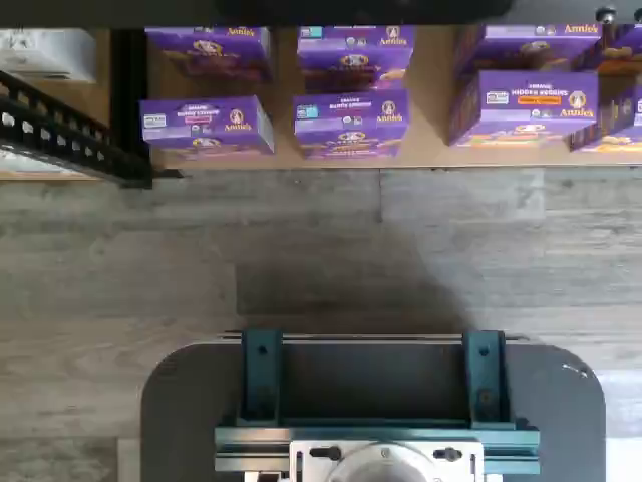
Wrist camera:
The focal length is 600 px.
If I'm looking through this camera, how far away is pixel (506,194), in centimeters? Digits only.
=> 100.4
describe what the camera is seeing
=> A top-down view of purple Annie's boxes on a shelf above a grey wood-look floor, with a dark platform carrying metal rails and brackets at the bottom.
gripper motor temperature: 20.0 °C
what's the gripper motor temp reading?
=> The gripper motor temperature is 20.0 °C.
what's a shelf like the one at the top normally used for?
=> It's used for storing or displaying items.
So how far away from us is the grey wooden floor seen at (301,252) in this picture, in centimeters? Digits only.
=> 101.7
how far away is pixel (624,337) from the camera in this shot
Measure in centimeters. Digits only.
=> 100.3
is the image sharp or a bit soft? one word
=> Soft
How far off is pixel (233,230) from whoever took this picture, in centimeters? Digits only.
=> 102.1
